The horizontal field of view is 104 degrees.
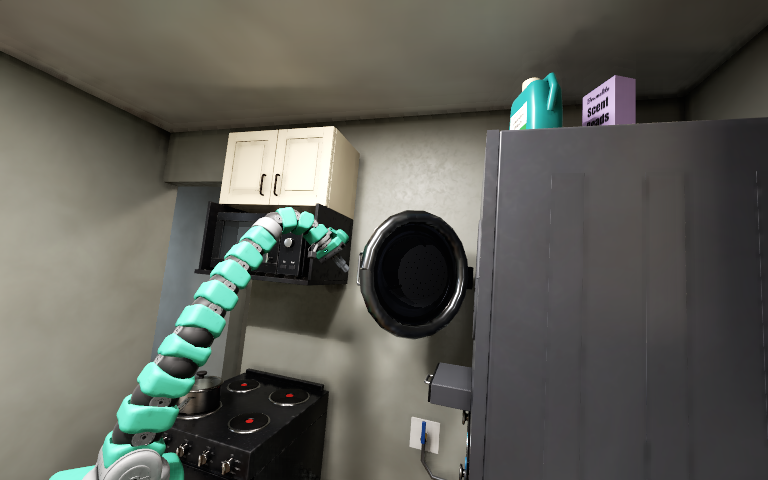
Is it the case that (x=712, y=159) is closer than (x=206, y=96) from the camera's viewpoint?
Yes

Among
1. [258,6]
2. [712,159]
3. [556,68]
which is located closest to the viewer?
[712,159]

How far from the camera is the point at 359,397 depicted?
1568 millimetres

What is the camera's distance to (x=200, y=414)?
1.235m

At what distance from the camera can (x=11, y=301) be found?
4.876 ft

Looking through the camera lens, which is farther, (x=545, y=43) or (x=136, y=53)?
(x=136, y=53)

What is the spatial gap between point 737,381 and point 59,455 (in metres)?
2.909

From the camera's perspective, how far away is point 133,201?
1.989m

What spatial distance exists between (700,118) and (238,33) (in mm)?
1877

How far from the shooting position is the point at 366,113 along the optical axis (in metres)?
1.695

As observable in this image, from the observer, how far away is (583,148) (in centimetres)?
72.2

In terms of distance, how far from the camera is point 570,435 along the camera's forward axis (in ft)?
2.160

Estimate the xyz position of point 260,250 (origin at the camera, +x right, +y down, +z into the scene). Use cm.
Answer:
(-38.6, 3.3, 94.0)

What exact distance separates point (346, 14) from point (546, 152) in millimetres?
833

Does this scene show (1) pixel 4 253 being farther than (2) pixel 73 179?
No

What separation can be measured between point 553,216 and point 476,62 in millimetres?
832

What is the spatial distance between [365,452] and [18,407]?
1779 millimetres

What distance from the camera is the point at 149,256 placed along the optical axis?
6.908 ft

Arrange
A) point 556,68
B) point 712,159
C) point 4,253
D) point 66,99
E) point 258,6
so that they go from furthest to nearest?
point 66,99 > point 4,253 > point 556,68 > point 258,6 > point 712,159

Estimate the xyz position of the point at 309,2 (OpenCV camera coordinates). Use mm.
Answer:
(-250, -797, 1009)

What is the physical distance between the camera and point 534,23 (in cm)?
101.5

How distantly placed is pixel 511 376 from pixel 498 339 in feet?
0.283

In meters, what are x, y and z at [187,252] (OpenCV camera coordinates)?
(-1.989, 0.127, 3.043)
